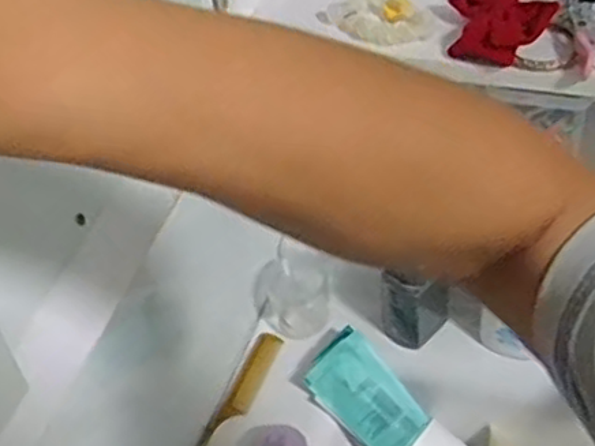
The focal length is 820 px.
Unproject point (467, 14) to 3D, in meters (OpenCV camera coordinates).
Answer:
(0.129, -0.158, 0.628)

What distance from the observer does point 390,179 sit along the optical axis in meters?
0.248

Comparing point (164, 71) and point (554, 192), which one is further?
point (554, 192)

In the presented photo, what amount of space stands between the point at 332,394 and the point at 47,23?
2.146 ft

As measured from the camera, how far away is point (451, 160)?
259 mm

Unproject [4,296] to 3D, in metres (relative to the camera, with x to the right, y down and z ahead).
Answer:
(-0.135, 0.034, 0.389)

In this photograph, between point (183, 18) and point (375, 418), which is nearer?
point (183, 18)

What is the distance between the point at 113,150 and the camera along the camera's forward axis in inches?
8.43

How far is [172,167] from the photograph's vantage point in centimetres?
22.5

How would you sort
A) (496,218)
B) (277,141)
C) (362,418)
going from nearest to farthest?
(277,141) < (496,218) < (362,418)

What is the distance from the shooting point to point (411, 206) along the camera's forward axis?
0.254 m

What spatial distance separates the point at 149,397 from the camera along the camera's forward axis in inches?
28.75

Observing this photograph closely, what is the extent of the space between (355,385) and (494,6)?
0.396m

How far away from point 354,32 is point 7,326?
34.5 centimetres

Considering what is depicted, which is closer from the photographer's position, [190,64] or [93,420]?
[190,64]

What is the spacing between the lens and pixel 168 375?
0.746 meters

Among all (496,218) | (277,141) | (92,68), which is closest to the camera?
(92,68)

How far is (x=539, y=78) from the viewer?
578mm

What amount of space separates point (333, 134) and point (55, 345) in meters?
0.245

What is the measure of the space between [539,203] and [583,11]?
38.5 cm

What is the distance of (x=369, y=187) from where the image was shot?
0.247m

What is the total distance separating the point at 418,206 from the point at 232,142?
0.065 metres

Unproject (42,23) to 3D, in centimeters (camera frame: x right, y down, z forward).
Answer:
(-5.7, -4.5, 19.3)
